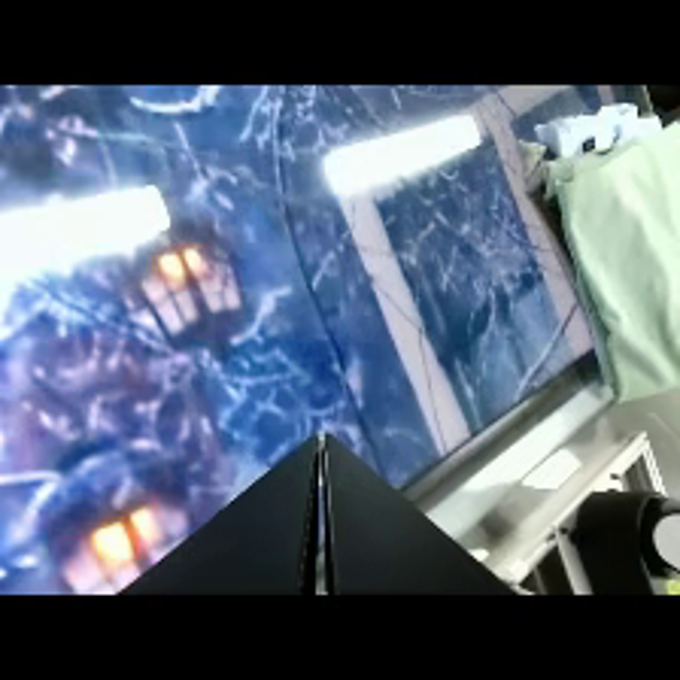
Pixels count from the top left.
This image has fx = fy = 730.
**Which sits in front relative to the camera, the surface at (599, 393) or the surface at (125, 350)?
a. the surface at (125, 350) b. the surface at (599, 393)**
a. the surface at (125, 350)

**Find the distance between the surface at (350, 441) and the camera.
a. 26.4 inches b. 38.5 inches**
a. 26.4 inches

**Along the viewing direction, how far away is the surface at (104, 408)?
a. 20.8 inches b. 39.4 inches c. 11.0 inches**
a. 20.8 inches

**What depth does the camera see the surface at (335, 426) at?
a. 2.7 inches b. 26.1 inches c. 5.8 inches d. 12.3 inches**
b. 26.1 inches

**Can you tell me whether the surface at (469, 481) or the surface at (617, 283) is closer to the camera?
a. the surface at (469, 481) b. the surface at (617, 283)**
a. the surface at (469, 481)

